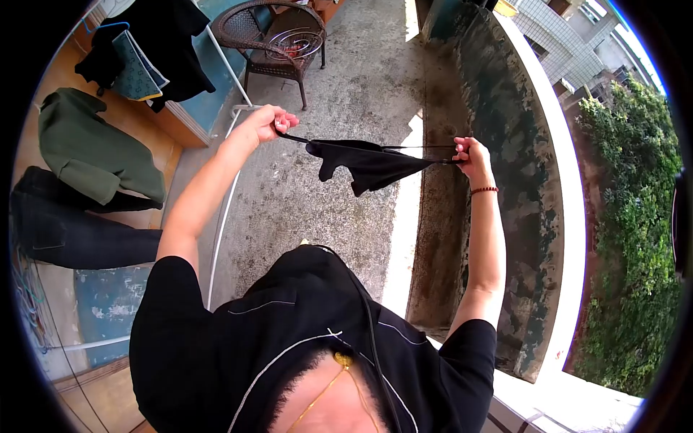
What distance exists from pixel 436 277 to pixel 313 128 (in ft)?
4.443

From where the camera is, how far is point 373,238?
1413mm

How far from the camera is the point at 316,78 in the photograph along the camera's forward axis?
5.032ft

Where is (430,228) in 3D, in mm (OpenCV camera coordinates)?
(544, 23, 1456)

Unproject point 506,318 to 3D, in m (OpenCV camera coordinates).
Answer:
(0.746, 0.450, 0.799)

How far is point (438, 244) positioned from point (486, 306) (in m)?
1.240

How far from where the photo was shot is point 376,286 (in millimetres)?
1367

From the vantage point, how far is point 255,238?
52.93 inches

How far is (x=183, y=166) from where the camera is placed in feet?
4.357

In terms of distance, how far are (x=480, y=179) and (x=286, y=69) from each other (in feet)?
4.371

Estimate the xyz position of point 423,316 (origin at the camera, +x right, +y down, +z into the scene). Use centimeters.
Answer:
(49.2, 62.2, 135.9)

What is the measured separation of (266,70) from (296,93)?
380 millimetres

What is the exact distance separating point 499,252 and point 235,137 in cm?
48.3

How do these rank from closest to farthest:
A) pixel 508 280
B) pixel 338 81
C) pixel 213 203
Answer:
pixel 213 203
pixel 508 280
pixel 338 81

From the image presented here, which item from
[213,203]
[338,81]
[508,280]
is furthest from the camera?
[338,81]

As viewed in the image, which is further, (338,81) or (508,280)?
(338,81)

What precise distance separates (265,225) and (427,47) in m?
2.397

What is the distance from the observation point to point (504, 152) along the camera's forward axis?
1016mm

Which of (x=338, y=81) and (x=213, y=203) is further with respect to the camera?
(x=338, y=81)

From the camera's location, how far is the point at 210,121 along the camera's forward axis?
131.8 centimetres

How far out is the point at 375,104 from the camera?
1.568 metres

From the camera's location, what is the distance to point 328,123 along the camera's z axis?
1475 millimetres
